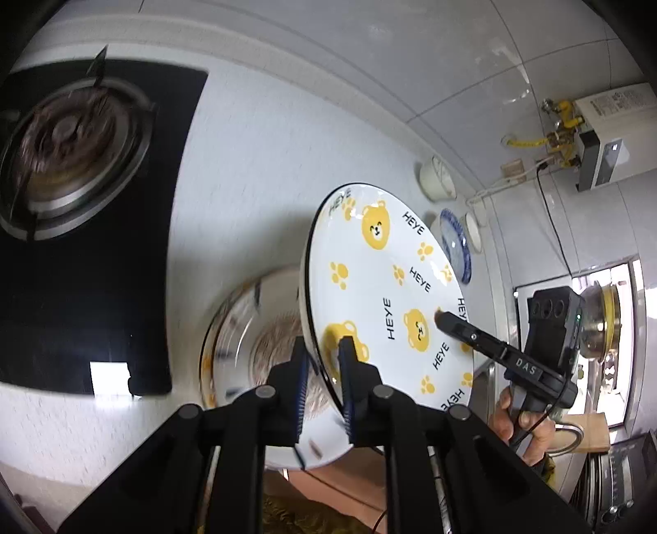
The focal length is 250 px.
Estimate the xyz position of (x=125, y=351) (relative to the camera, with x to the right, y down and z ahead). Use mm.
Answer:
(-170, 64, 157)

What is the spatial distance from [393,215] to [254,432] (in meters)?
0.20

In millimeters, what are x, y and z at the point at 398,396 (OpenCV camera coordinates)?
(25, 40, 75)

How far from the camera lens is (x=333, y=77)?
14.28 inches

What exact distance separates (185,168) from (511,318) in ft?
3.51

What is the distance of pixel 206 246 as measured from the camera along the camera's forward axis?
23.1 cm

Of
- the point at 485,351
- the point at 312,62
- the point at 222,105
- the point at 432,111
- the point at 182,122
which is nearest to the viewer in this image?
the point at 485,351

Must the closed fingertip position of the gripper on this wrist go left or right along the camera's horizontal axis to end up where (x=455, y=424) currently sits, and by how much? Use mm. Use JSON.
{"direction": "right", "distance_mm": 40}

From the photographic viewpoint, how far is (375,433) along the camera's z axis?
0.07m

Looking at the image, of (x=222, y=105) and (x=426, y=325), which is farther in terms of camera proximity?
(x=222, y=105)

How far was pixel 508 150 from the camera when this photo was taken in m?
0.55

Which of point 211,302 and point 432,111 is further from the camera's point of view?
point 432,111

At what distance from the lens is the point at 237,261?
25.0cm

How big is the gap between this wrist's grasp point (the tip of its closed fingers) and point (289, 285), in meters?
0.11

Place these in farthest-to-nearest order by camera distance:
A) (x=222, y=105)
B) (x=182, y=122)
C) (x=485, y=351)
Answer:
(x=222, y=105), (x=182, y=122), (x=485, y=351)

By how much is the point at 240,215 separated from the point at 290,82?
305 mm

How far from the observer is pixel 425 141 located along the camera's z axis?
22.40 inches

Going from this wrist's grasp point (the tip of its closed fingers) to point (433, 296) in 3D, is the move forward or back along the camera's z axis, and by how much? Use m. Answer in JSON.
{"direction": "forward", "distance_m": 0.102}

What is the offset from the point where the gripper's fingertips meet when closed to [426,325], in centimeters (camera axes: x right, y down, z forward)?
(9.2, 1.0, 8.6)

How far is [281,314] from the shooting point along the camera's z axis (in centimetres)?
22.0

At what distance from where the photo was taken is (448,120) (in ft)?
1.56

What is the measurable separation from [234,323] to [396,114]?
553mm

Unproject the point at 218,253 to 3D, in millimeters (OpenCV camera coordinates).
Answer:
(-108, -24, 239)

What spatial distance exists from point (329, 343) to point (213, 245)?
0.17 meters

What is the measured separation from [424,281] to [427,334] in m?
0.05

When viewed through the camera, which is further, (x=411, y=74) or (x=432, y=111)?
(x=432, y=111)

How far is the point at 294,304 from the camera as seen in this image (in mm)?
233
